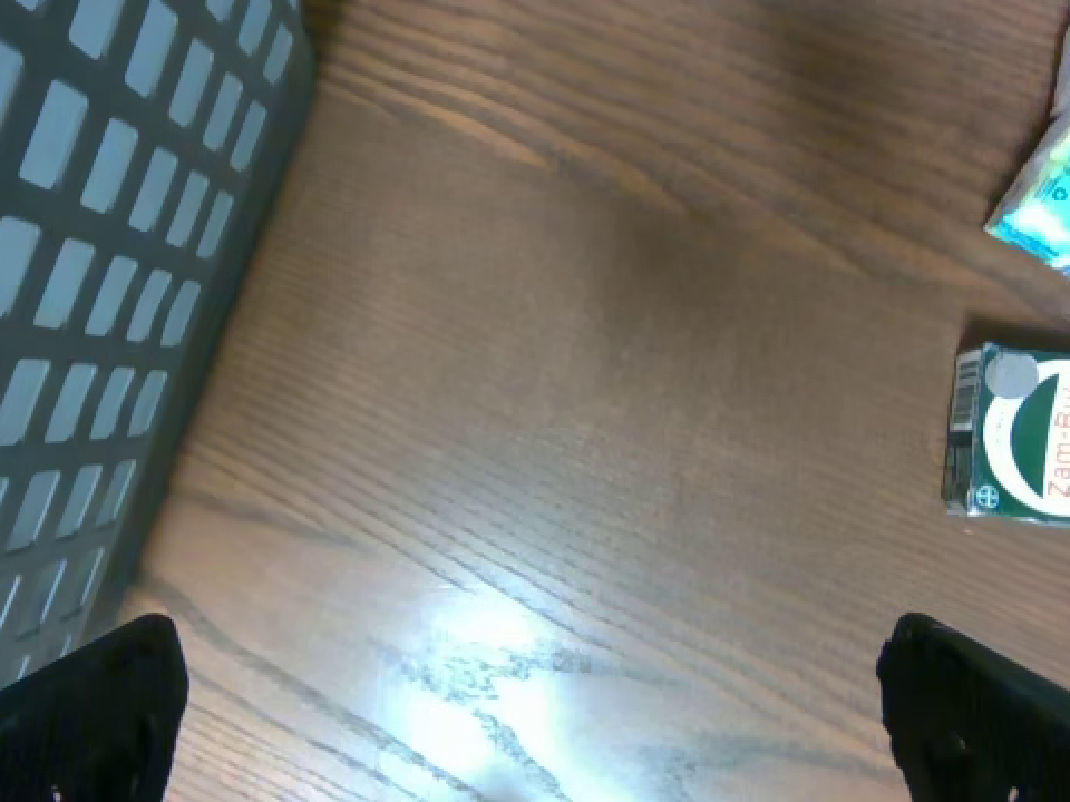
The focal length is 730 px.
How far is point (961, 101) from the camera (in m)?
0.290
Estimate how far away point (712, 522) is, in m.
0.294
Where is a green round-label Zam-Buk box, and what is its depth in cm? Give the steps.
Location: (1057, 413)
Opposite edges: (1047, 522), (1067, 354)
Size in pixels = √((1067 - 1047)² + (522 - 354)²) = 169 px
True size ≈ 6.1 cm
Depth = focal length × true size / size in pixels = 730 × 6.1 / 169 = 26.3 cm
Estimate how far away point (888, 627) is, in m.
0.284
